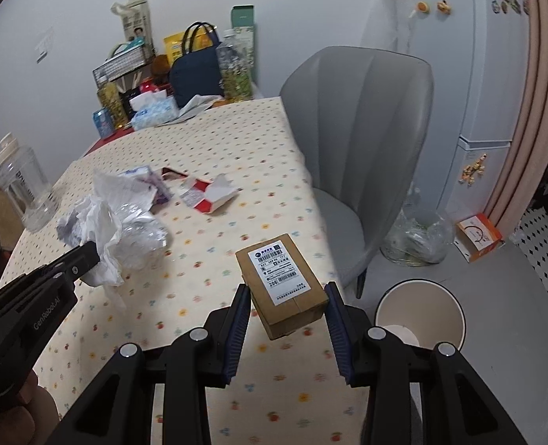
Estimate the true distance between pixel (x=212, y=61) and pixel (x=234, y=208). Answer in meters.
Just about 0.587 m.
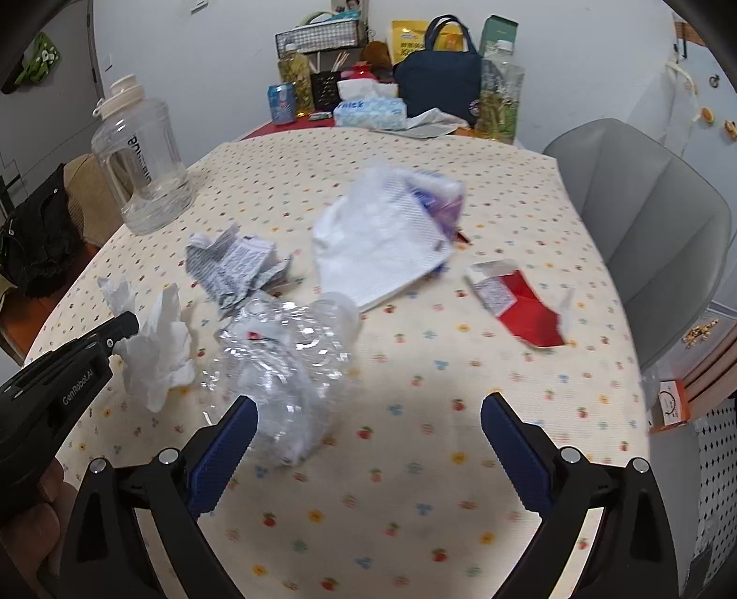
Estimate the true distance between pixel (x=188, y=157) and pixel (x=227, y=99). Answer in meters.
Just about 0.368 m.
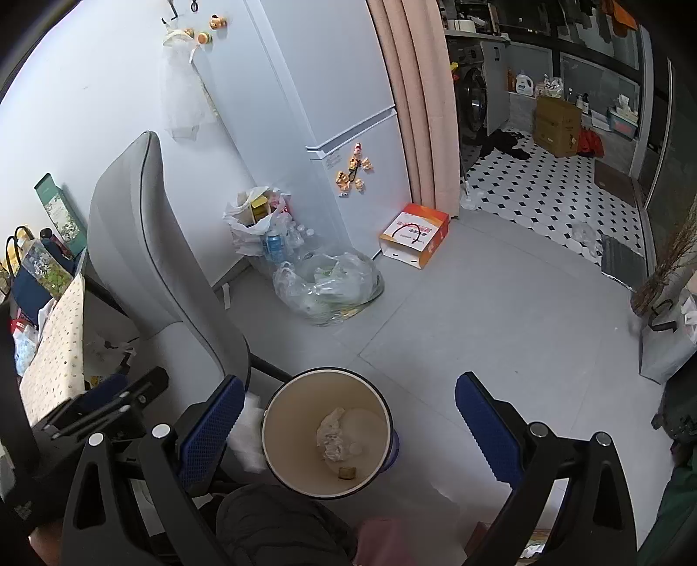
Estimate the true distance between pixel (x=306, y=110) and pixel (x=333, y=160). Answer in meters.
Just about 0.194 m.
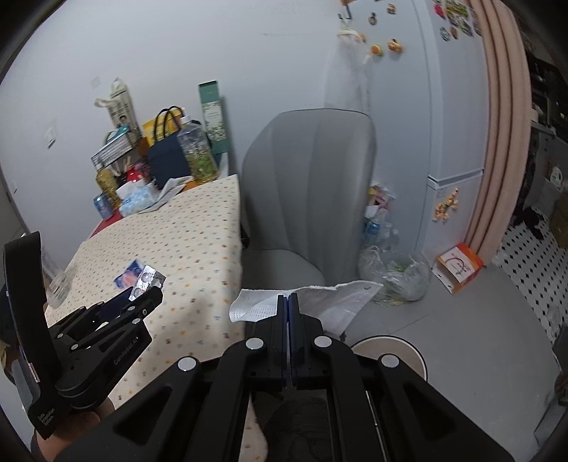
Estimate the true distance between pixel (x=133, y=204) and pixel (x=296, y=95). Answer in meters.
Just about 0.872 m.
